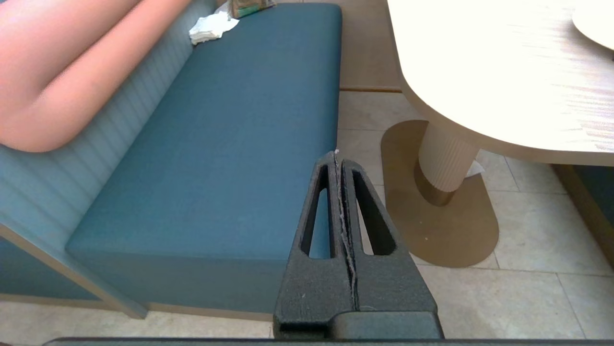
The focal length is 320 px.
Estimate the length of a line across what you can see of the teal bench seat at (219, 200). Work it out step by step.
Actual span ≈ 116.8 cm
Edges: (152, 302), (340, 18)
Span in the image = √((340 − 152)² + (302 − 18)²) = 341 px
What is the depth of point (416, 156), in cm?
137.0
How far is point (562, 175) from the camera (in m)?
1.31
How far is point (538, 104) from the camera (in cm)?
37.6
